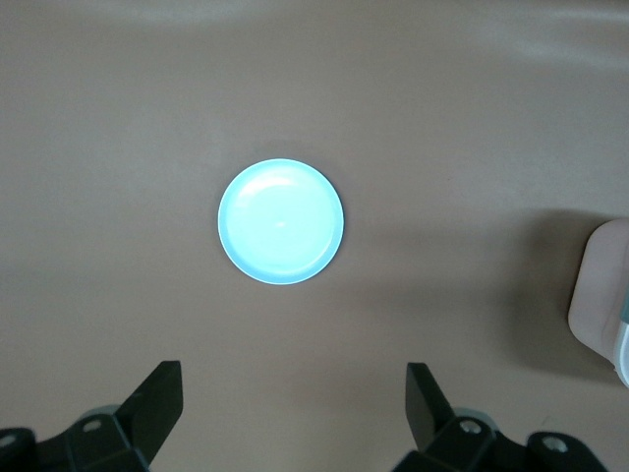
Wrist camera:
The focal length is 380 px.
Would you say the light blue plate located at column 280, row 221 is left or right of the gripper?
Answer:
Left.
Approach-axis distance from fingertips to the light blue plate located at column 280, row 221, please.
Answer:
About 419 millimeters.
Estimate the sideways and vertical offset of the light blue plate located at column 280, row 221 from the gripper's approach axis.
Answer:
Left by 46 millimeters, up by 54 millimeters.
